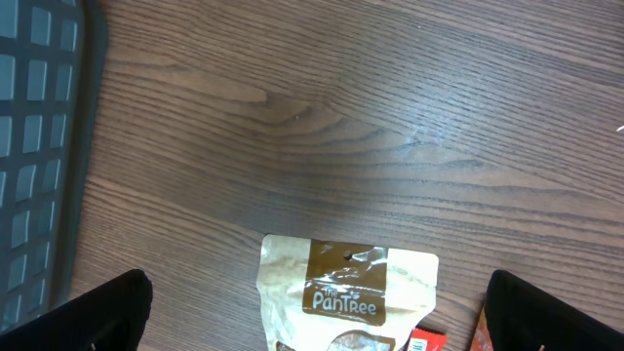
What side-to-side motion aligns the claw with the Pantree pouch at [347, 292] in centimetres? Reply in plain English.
My estimate is 3.0 centimeters right.
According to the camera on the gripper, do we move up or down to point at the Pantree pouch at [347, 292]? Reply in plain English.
Move the hand down.
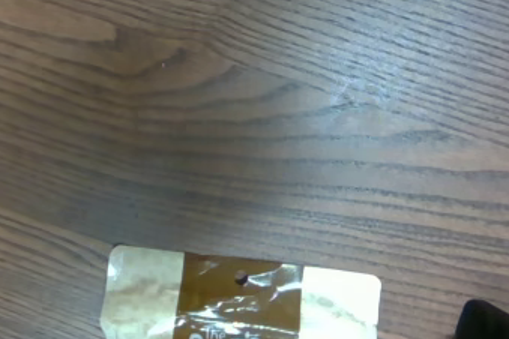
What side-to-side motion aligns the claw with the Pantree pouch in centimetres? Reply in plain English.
My estimate is 3.0 centimeters right.
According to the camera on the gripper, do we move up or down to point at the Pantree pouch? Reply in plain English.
Move the hand down.
